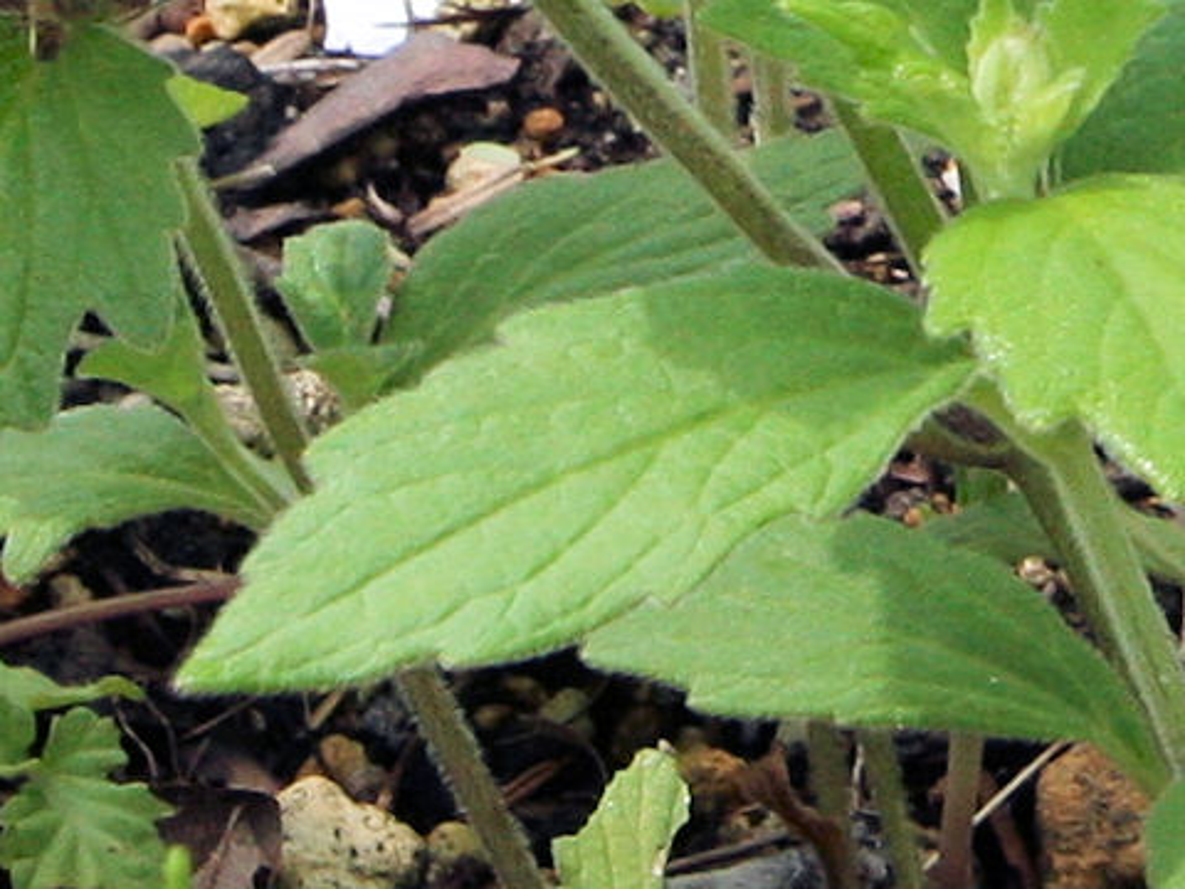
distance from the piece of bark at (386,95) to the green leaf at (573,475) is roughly 0.248 m
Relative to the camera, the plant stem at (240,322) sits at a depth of 0.401 m.
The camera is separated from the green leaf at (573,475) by 0.311 m.
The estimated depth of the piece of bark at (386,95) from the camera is 0.550 m.
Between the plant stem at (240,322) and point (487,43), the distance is 0.180 m.
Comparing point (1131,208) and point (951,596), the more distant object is point (951,596).
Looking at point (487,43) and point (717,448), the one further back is point (487,43).
